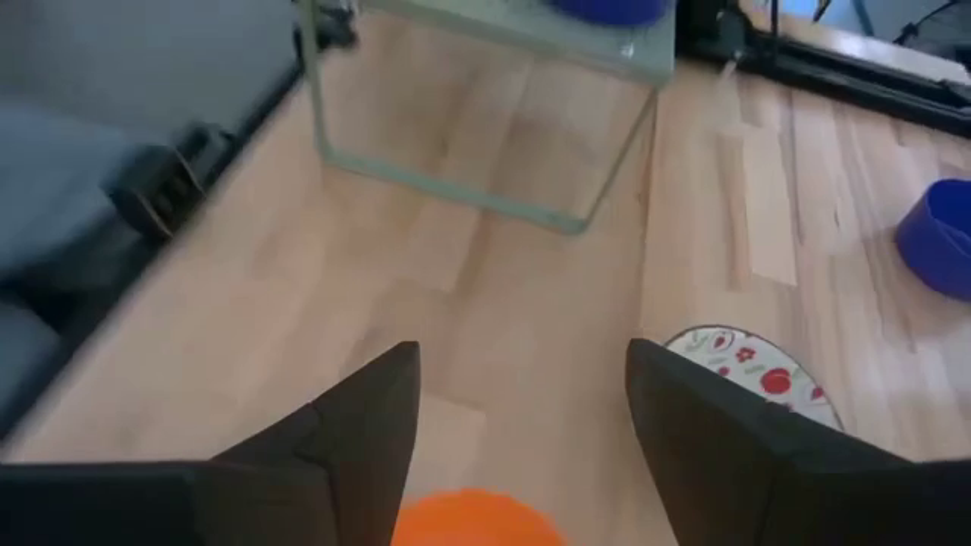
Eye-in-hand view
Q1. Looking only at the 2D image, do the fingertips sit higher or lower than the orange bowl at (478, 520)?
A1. higher

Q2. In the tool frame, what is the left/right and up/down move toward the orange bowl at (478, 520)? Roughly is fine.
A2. 1 centimeter to the left; 15 centimeters down

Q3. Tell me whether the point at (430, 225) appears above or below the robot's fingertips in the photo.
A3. above

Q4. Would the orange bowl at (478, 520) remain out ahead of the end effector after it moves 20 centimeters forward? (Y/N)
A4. N

